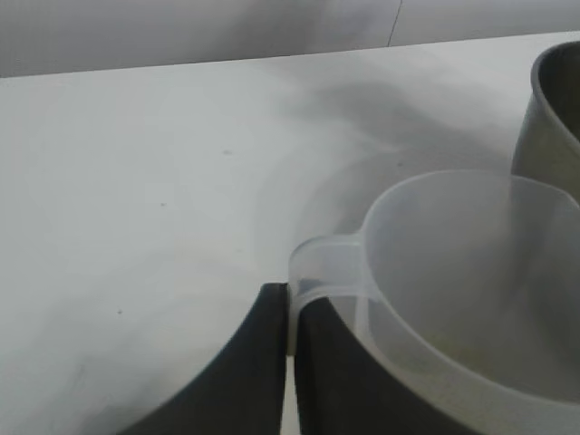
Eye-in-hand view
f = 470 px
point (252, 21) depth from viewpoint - 39.9 cm
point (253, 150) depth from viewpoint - 27.1 cm
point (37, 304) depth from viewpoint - 17.6 cm
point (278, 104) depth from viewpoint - 31.6 cm
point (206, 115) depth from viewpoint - 29.1 cm
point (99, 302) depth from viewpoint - 18.0 cm
